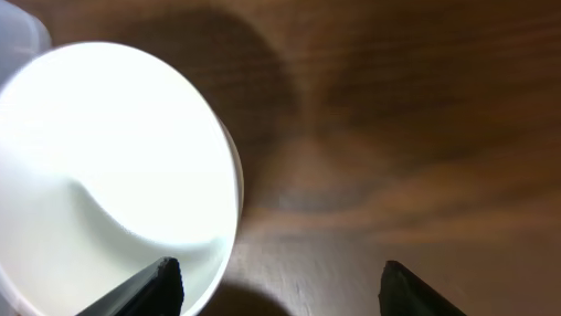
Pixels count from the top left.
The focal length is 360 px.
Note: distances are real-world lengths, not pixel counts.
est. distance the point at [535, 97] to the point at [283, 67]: 10.7 cm
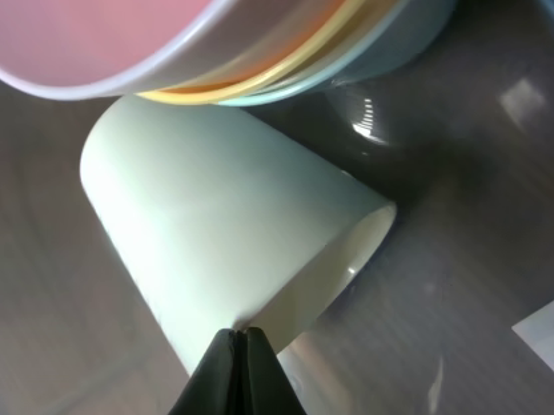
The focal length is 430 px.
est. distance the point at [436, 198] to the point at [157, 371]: 15.4 cm
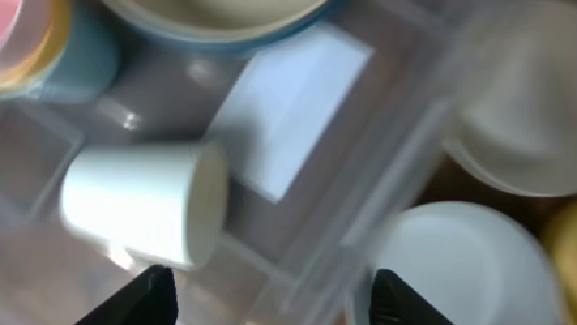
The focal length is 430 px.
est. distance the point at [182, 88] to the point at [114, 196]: 10.6 cm
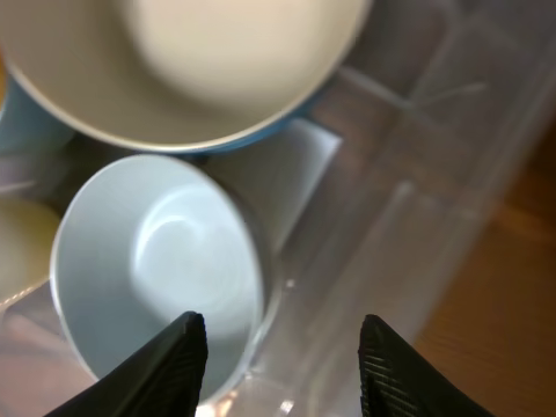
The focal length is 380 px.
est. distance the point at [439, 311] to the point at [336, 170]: 11.9 cm
